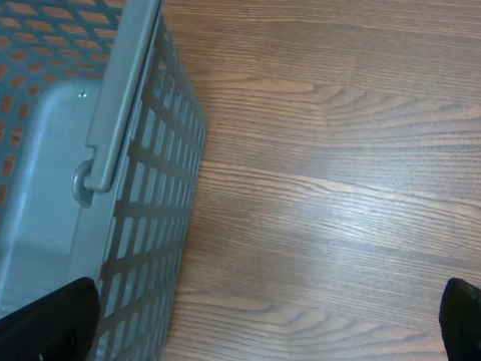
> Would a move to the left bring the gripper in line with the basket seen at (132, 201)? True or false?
true
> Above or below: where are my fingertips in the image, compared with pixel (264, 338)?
above
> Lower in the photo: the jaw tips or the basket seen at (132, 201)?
the jaw tips
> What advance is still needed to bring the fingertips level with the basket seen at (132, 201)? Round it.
~0.11m
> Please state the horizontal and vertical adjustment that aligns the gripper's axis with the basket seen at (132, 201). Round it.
0.08m to the left and 0.03m down
